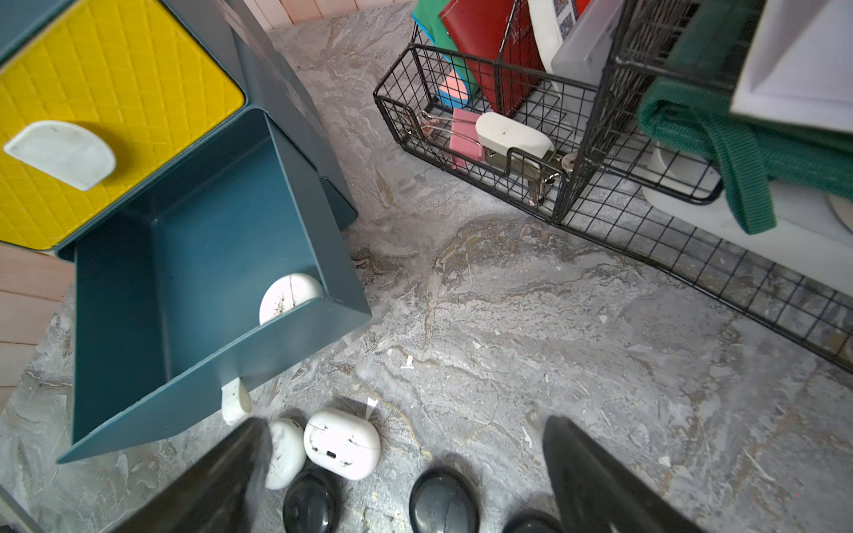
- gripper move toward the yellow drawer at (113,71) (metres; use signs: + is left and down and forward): +0.156, -0.102, +0.117
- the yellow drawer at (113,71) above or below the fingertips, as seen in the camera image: above
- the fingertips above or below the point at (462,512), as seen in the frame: above
